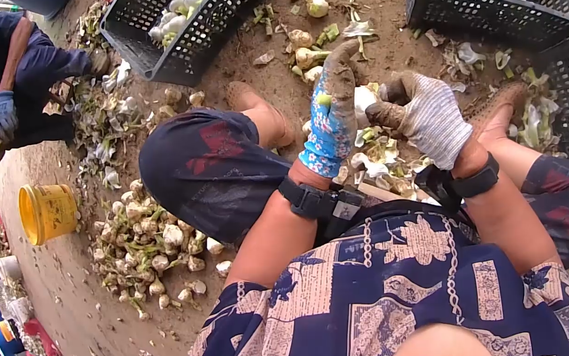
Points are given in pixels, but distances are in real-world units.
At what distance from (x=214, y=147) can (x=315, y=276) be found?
0.193m

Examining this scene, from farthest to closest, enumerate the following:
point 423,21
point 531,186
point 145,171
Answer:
1. point 423,21
2. point 531,186
3. point 145,171

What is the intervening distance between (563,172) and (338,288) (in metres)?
0.480

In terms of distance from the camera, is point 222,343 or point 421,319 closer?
point 421,319

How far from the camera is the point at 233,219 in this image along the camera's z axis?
346 millimetres

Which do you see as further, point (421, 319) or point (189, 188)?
point (189, 188)

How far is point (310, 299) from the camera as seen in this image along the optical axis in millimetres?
229

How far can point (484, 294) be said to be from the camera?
184mm

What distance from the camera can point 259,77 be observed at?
723 millimetres

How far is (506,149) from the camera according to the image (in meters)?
0.461

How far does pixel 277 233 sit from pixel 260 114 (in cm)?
33.9

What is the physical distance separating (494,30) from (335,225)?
62.6 centimetres

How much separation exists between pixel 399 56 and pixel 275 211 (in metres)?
0.521

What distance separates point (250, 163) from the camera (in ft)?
1.216

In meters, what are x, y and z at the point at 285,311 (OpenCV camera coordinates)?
(-0.003, 0.120, 0.237)

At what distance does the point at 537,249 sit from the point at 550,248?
26 mm

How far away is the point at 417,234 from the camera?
0.285 meters

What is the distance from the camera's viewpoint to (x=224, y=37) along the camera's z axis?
0.717 meters

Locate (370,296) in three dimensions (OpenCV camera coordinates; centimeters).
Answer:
(6.9, 10.4, 22.1)

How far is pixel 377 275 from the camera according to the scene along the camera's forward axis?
0.804ft

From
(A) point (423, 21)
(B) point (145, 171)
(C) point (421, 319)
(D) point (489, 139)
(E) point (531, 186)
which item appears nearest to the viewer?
(C) point (421, 319)

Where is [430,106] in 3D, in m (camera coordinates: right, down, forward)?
(0.146, -0.071, 0.253)

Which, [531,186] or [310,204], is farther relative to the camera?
[531,186]
